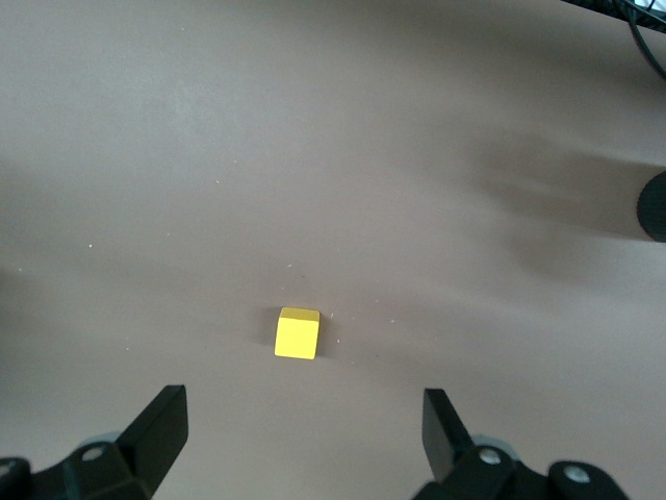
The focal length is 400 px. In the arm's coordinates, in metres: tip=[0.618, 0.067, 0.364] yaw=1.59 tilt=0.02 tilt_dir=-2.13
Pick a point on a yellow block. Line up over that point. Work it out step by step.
Yellow block: pixel (297, 335)
Going straight down, the gripper lands at: (329, 267)
Error right in the picture ≈ -0.039 m
Error up in the picture ≈ -0.077 m
Picture right, in the arm's axes = (cos(yaw), sin(yaw)) = (cos(1.59), sin(1.59)) = (-0.019, 1.000)
Picture up, in the arm's axes = (-sin(yaw), cos(yaw)) = (-1.000, -0.019)
Move = error right × picture right + error up × picture up = -0.039 × (-0.019, 1.000) + (-0.077) × (-1.000, -0.019) = (0.078, -0.038) m
Target = tip + move = (0.618, 0.067) + (0.078, -0.038) = (0.696, 0.029) m
Length of the move = √(0.078² + (-0.038)²) = 0.087 m
Lined up before moving (within 0.02 m)? 0.087 ≥ 0.02, so no
